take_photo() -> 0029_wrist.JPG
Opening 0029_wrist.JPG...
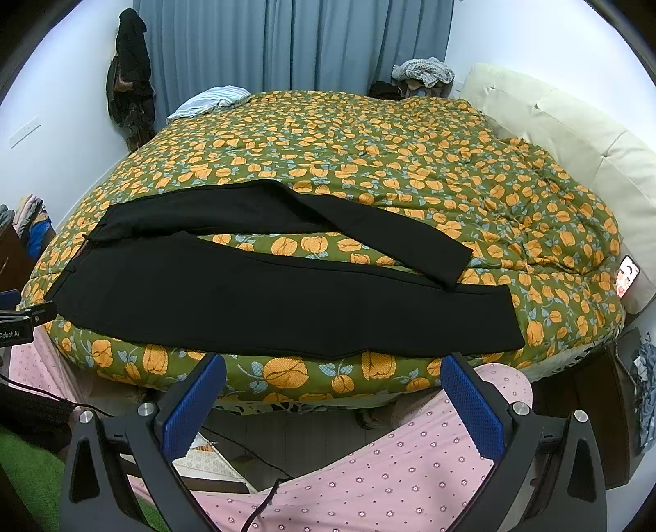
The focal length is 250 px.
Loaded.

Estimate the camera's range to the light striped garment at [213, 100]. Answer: approx. 1027 mm
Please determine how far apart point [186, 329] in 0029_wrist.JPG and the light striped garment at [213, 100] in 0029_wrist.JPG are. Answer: approx. 1393 mm
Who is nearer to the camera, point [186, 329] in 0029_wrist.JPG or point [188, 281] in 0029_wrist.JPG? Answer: point [186, 329] in 0029_wrist.JPG
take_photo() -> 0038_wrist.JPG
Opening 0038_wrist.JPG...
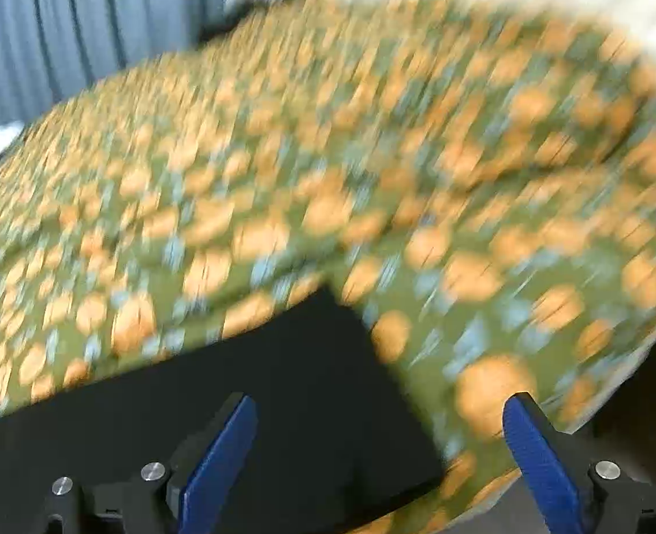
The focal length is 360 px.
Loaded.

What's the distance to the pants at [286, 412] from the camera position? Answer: approx. 177 mm
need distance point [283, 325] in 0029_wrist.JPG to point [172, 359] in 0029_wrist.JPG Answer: approx. 153 mm
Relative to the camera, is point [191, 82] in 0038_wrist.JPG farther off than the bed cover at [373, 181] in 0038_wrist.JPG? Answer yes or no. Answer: yes
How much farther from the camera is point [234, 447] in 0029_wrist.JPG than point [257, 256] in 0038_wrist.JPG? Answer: 323 mm
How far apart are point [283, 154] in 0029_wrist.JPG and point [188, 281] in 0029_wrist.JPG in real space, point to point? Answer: approx. 500 mm
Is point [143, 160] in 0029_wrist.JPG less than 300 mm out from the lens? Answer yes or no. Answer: no
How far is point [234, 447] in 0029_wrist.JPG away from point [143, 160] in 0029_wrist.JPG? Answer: approx. 1030 mm
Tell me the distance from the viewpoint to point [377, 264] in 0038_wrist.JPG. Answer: approx. 251 mm
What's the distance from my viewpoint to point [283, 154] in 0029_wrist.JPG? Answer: approx. 656 mm
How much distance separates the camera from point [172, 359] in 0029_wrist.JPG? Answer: approx. 258 mm
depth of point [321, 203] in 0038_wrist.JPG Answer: approx. 302 mm
